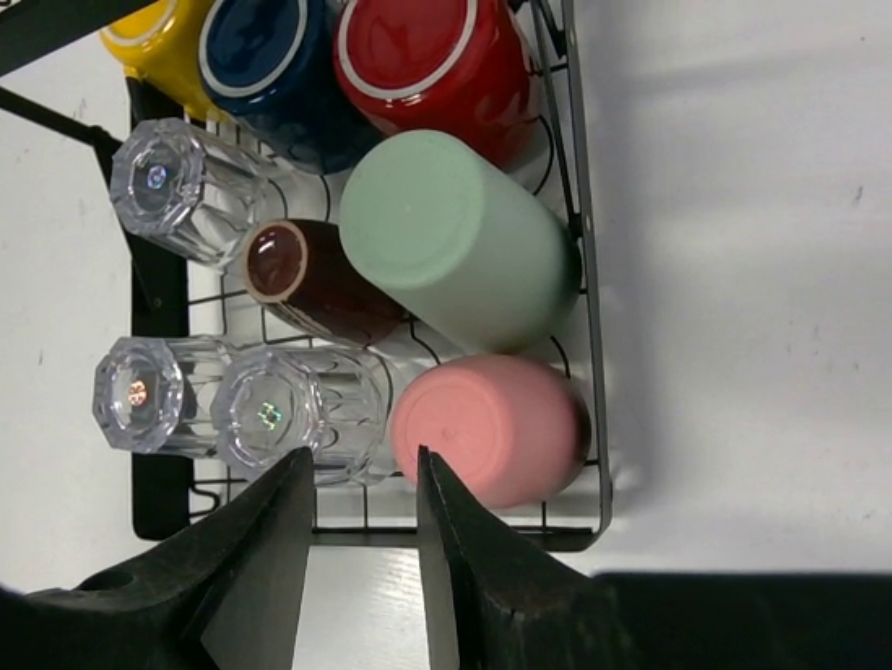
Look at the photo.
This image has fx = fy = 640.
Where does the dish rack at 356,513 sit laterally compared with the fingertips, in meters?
left 0.014 m
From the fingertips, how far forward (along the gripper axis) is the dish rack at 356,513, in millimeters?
120 mm
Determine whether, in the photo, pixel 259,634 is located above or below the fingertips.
below
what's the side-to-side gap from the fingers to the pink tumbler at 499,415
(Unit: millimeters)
right 48 mm
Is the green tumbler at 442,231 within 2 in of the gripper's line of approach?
yes
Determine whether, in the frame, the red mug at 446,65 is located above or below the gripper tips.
above
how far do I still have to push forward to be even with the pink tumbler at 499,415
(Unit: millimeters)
65 mm
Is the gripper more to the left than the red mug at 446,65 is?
yes
